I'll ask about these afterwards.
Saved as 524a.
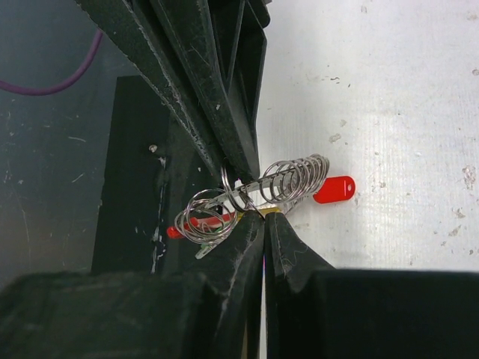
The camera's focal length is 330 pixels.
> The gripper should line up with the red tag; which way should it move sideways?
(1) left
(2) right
(2)
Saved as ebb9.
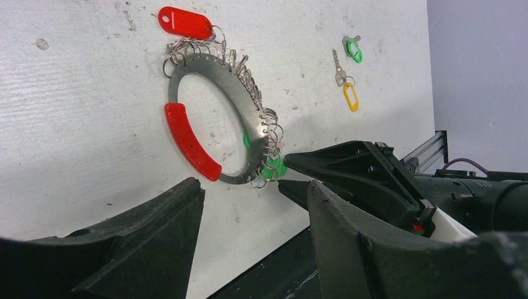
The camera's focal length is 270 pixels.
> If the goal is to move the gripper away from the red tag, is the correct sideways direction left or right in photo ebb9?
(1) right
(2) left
(1)
